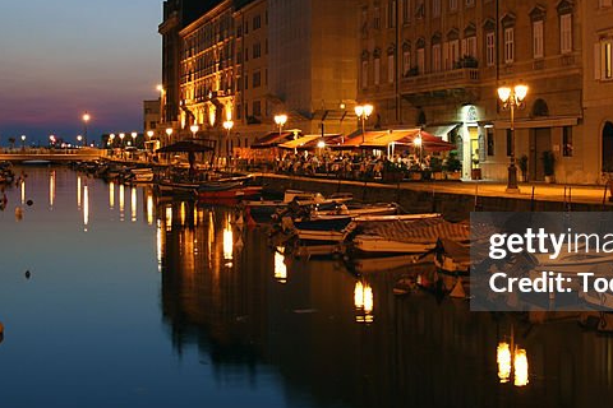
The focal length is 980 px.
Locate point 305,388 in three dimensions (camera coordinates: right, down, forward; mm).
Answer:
(2, 3349, 18231)

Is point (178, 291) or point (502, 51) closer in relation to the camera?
point (178, 291)

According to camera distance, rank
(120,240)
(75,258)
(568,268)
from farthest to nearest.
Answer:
(120,240)
(75,258)
(568,268)

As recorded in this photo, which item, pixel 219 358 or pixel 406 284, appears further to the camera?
pixel 406 284

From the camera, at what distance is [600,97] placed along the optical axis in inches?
1765

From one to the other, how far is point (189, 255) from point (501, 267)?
1469cm

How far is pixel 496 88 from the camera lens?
5425cm

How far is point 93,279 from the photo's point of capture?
33810mm

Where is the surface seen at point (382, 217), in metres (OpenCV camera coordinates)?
(3.04, 0.51, 38.93)

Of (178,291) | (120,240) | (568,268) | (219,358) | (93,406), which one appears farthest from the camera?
(120,240)

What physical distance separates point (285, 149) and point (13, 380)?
56002 millimetres

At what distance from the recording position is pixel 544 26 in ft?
163

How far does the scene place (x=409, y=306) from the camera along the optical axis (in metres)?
26.0

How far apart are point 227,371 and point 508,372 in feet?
18.0

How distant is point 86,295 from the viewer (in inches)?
1196

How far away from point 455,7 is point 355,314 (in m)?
37.7

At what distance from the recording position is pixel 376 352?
20.8m

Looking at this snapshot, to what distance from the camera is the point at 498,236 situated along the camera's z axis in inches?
1292

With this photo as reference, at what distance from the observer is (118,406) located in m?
17.6

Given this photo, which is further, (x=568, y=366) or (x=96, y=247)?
(x=96, y=247)

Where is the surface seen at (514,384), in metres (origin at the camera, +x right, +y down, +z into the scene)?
(3.75, 3.24, 17.81)

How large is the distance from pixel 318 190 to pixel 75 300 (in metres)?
30.5

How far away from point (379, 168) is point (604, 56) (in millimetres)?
16181
